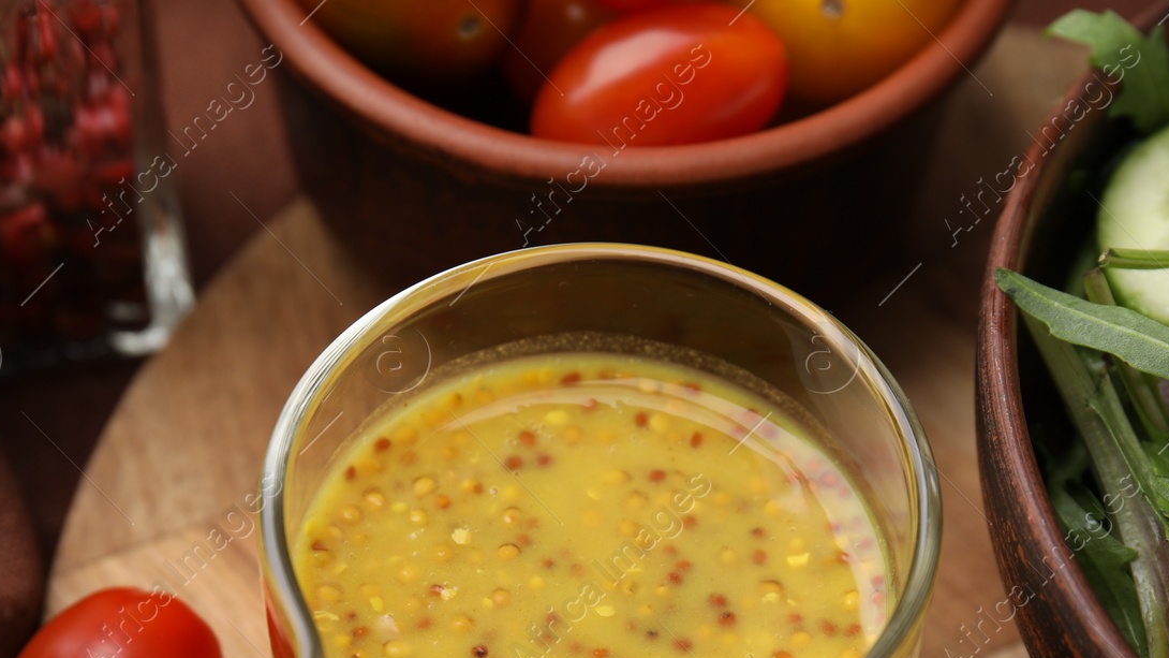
Out of the mustard vinaigrette sauce and the spot at pixel [38, 179], closest to the camera is the mustard vinaigrette sauce.
The actual distance between the mustard vinaigrette sauce at [594, 560] and the spot at pixel [879, 535] is close to 3 centimeters.
Seen from the camera, the spot at pixel [333, 2] lies at a depth of 31 centimeters.
The real-world distance between the spot at pixel [38, 179] and the spot at pixel [382, 137] is approximately 6 centimeters.
The spot at pixel [879, 535] lies at roughly 27 centimeters from the camera.
In camera coordinates, the spot at pixel [382, 137] has a depth of 30 centimeters.
